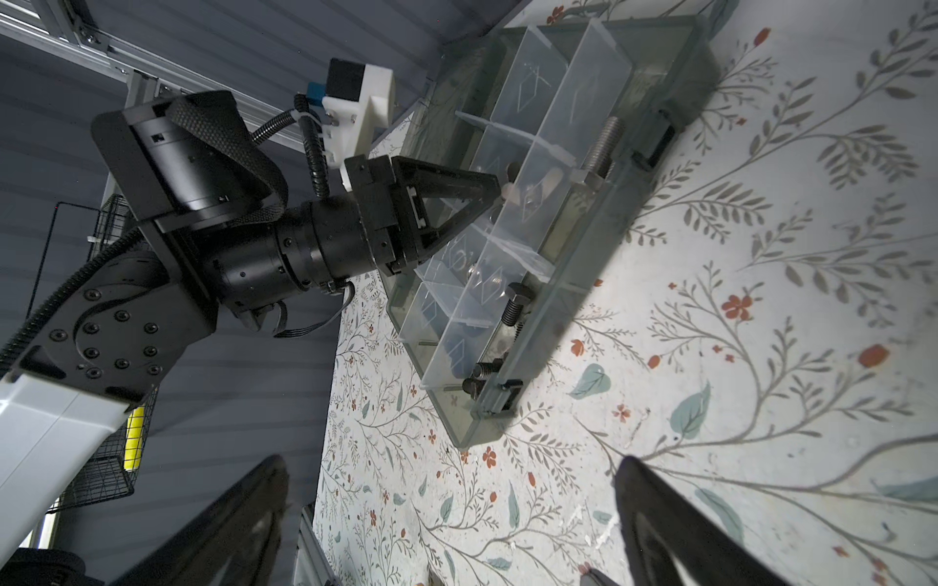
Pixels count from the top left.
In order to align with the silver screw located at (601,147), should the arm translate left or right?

Right.

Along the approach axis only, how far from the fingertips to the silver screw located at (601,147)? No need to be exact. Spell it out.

Nineteen centimetres.

